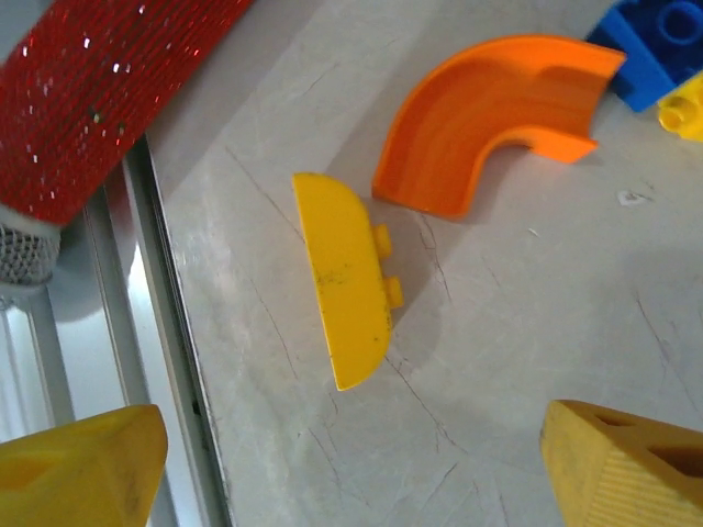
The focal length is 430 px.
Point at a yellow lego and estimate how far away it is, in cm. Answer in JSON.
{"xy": [346, 280], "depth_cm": 12.3}
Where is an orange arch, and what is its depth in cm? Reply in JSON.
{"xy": [483, 110], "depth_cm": 13.9}
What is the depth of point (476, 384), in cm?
14.9
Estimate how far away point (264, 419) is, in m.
0.153
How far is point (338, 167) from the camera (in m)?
0.156
